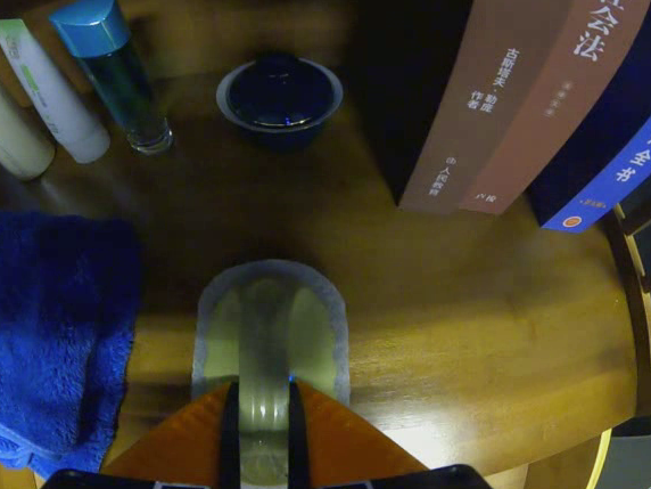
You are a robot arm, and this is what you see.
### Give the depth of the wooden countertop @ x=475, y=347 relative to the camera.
The camera is 7.7 in from the wooden countertop @ x=475, y=347.

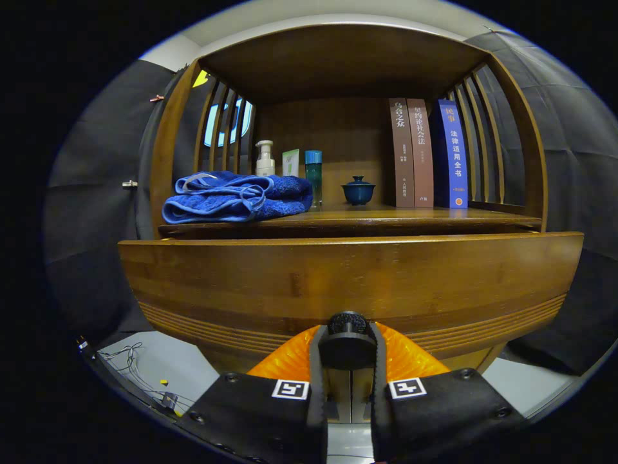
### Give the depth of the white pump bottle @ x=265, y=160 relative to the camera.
The camera is 17.8 in from the white pump bottle @ x=265, y=160.

